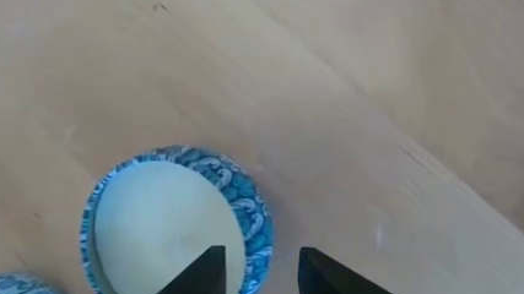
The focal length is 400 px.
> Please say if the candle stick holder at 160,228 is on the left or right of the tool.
left
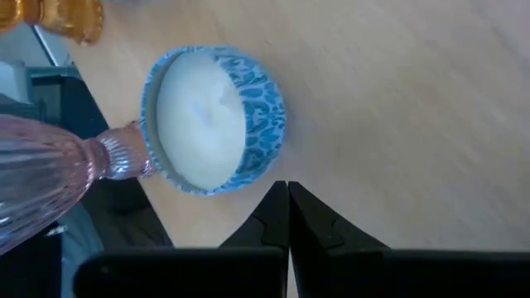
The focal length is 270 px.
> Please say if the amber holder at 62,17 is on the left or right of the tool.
left
